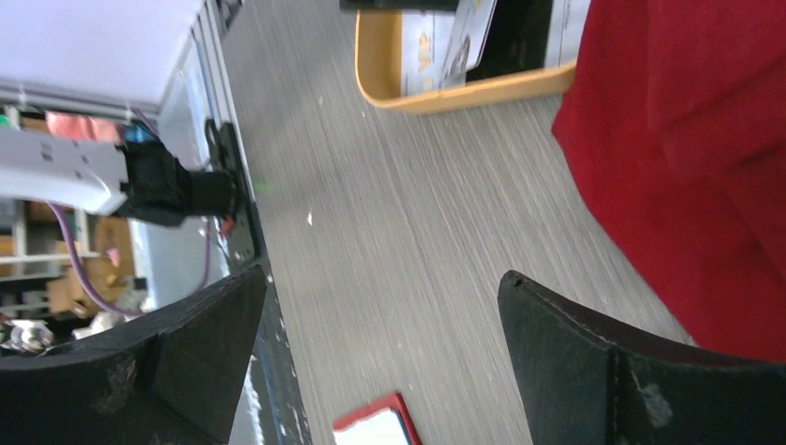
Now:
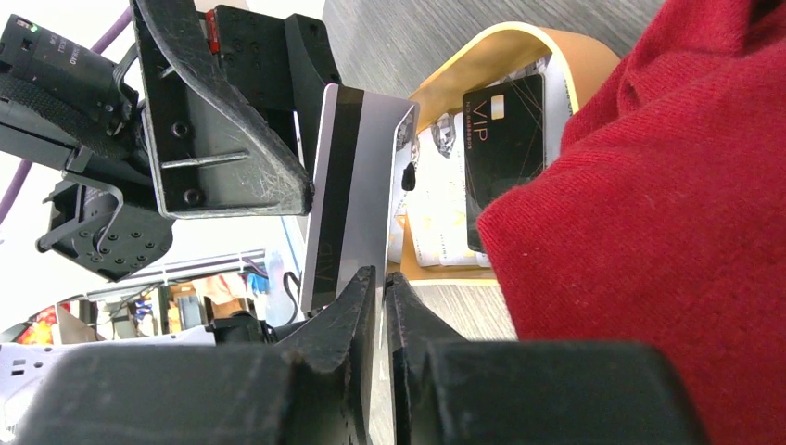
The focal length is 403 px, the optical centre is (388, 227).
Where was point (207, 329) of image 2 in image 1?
[117, 148]
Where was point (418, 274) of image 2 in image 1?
[405, 100]
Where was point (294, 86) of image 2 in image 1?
out of view
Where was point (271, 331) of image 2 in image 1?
[183, 173]
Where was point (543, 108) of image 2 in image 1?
out of view
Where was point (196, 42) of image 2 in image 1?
out of view
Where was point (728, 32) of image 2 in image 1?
out of view
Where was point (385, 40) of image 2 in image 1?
out of view
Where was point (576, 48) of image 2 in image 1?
out of view
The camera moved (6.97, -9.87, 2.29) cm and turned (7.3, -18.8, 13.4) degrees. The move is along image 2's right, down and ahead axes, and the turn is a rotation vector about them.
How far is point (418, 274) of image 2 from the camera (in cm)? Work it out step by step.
In image 1: (405, 100)
Lens distortion: small
Corrected for the turn = (405, 100) rotated by (-7.3, 18.8, -13.4) degrees = (515, 133)
Shift in y = 133 - 274 = -141 px
Pixels from centre = 133 - 227 = -94 px
Depth = (focal length · move down - pixels from centre · move ahead) / shift = (403 · (-9.87) - (-94) · 2.29) / (-141) = (-3977.61 - (-215.26)) / (-141) = -3762.35 / (-141) = 26.7 cm
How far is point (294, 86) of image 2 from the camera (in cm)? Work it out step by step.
In image 1: out of view, so can't triangulate
Depth ≈ 22.3 cm
